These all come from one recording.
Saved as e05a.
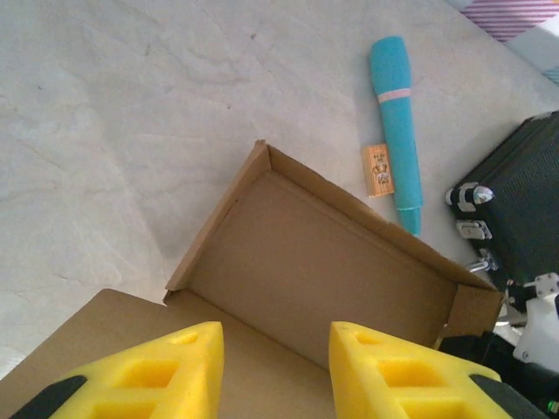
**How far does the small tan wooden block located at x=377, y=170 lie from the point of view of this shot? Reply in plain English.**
Estimated at 411 mm.

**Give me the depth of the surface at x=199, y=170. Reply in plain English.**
It's 355 mm away.

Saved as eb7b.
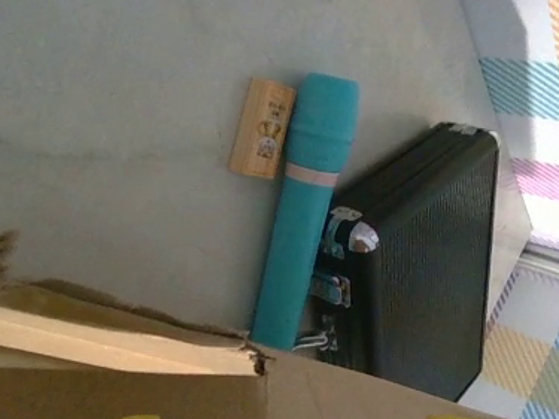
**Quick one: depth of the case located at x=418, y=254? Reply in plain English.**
Depth: 453 mm.

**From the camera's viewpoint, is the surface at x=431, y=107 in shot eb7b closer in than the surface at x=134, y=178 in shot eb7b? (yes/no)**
No.

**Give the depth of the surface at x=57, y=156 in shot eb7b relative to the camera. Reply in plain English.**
About 290 mm from the camera.

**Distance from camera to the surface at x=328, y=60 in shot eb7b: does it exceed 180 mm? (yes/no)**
Yes.

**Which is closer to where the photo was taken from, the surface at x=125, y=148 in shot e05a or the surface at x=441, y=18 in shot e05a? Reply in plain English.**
The surface at x=125, y=148 in shot e05a is nearer the lens.

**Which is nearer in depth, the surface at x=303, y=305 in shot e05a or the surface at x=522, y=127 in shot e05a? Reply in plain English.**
The surface at x=303, y=305 in shot e05a is the nearer one.

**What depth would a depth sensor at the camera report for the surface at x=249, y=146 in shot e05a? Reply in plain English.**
I'd estimate 373 mm.

